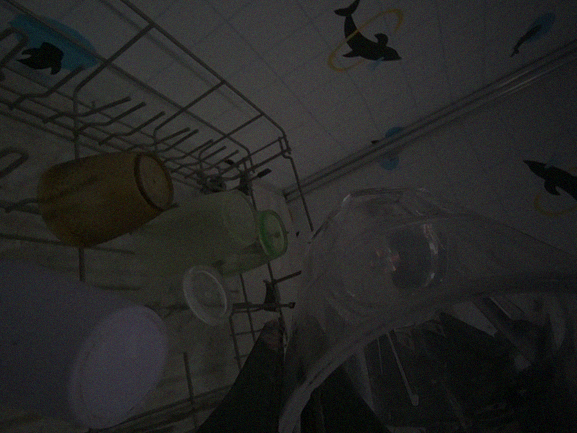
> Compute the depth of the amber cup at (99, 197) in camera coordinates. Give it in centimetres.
25.9 centimetres
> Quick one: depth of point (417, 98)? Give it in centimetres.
73.9 centimetres
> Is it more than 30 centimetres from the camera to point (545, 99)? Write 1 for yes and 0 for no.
1
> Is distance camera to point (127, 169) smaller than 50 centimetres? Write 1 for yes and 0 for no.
1
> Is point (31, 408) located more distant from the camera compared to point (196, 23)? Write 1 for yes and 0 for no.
0
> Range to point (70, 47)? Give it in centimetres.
41.8 centimetres
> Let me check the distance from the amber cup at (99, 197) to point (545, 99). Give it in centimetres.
86.0 centimetres
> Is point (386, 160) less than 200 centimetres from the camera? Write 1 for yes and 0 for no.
1
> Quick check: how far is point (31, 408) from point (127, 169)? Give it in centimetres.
15.8 centimetres
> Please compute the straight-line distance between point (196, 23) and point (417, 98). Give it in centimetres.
49.1 centimetres
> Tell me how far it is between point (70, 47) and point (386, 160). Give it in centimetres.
68.1 centimetres
